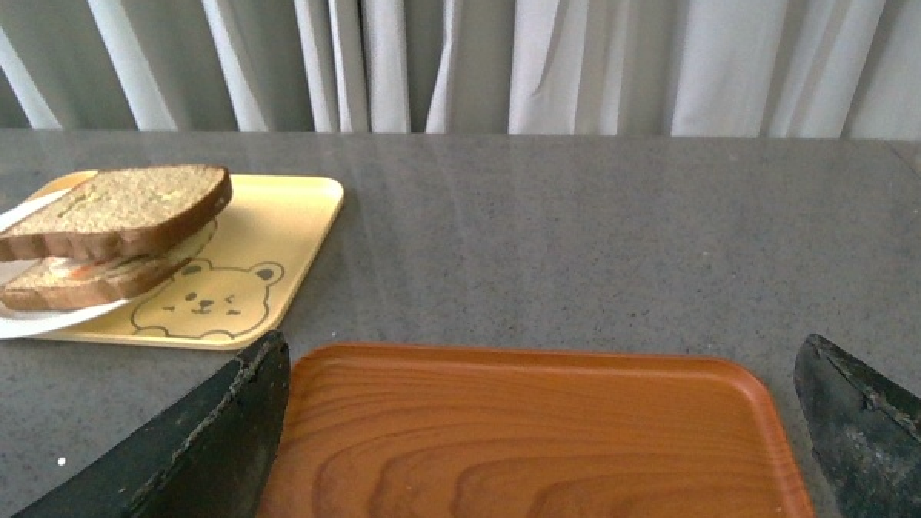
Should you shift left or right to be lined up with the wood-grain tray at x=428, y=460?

left

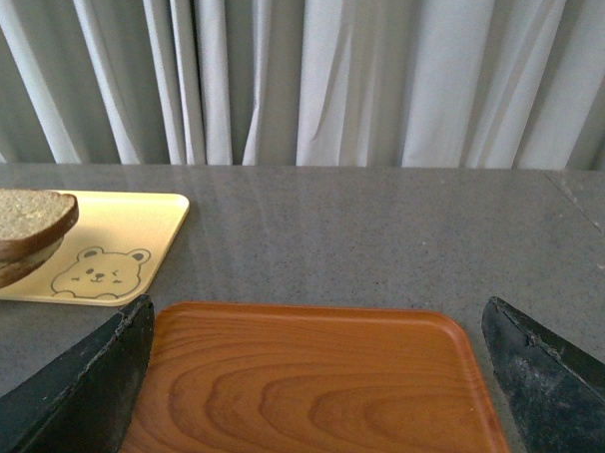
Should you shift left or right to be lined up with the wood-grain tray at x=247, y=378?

left

